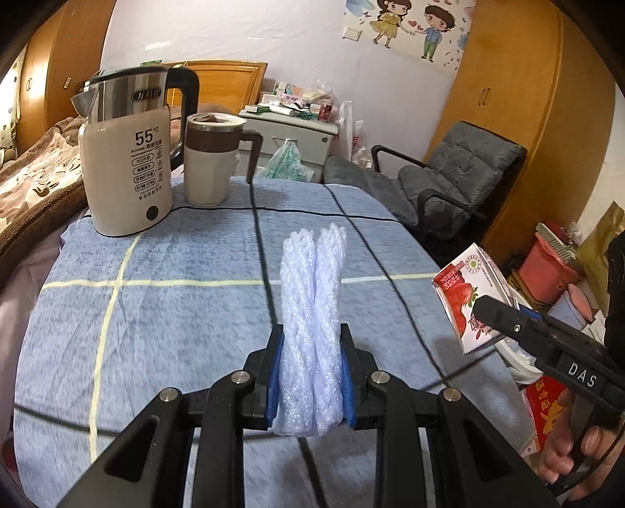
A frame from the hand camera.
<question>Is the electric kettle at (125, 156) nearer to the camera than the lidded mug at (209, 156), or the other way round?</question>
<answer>the electric kettle</answer>
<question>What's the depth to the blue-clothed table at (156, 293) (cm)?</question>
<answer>about 20.5cm</answer>
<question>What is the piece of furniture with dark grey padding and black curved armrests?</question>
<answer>It is a padded armchair.</answer>
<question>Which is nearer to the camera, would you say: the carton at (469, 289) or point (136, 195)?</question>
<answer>the carton at (469, 289)</answer>
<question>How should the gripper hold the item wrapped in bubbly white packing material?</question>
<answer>It should close gently around the wrapped item and avoid squeezing it hard, as the contents may be fragile.</answer>
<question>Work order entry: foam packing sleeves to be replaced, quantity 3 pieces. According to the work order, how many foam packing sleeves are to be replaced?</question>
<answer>3 pieces</answer>
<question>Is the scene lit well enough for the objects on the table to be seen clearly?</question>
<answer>Yes, the scene is lit well enough for the objects on the table to be seen clearly.</answer>
